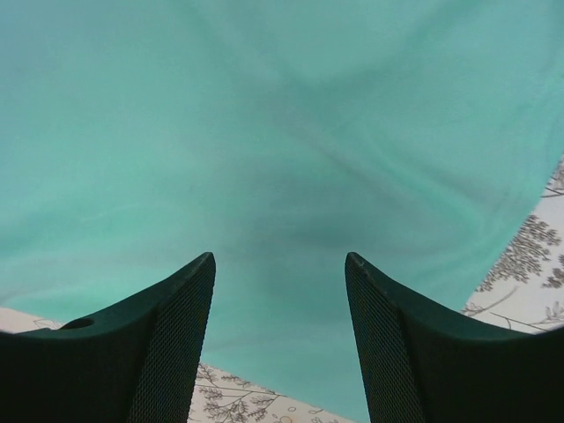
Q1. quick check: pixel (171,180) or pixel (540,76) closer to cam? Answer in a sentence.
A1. When pixel (171,180) and pixel (540,76) are compared by distance to the camera, the closer is pixel (540,76).

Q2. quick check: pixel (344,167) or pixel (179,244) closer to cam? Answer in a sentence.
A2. When pixel (344,167) and pixel (179,244) are compared by distance to the camera, the closer is pixel (344,167).

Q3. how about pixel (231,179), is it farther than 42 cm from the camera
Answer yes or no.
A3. no

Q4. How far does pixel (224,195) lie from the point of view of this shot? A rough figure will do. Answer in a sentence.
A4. The camera is separated from pixel (224,195) by 21 cm.

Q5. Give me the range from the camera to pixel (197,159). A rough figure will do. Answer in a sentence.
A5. The estimated depth of pixel (197,159) from the camera is 20 cm.

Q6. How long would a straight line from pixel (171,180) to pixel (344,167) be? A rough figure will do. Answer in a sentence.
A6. The actual distance between pixel (171,180) and pixel (344,167) is close to 10 cm.

